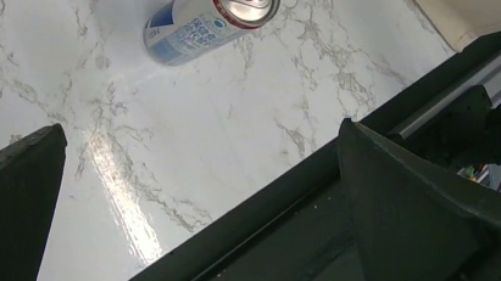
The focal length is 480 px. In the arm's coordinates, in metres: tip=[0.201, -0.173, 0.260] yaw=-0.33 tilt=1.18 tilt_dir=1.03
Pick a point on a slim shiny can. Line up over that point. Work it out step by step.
Slim shiny can: pixel (210, 10)
Where the gripper would land: (53, 171)
Offset right in the image ~ 0.071 m
Offset up in the image ~ 0.101 m
Image right, in the arm's axes = (cos(yaw), sin(yaw)) = (cos(-0.33), sin(-0.33)) = (0.946, -0.324)
Image up, in the arm's axes = (-sin(yaw), cos(yaw)) = (0.324, 0.946)
Move = offset right * image right + offset up * image up = 0.071 * (0.946, -0.324) + 0.101 * (0.324, 0.946) = (0.100, 0.073) m
Goal = tip + move = (0.201, -0.173) + (0.100, 0.073) = (0.301, -0.100) m
Distance to move = sqrt(0.100**2 + 0.073**2) = 0.124 m
Already lined up (within 0.02 m)? 0.124 >= 0.02, so no
